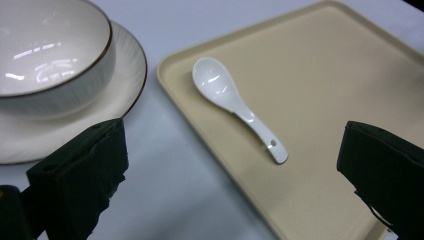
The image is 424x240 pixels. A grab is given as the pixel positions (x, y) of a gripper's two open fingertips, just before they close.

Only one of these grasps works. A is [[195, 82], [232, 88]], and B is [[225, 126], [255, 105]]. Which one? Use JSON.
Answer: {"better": "B", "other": "too_narrow"}

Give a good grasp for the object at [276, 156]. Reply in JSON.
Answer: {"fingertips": [[222, 122], [252, 102]]}

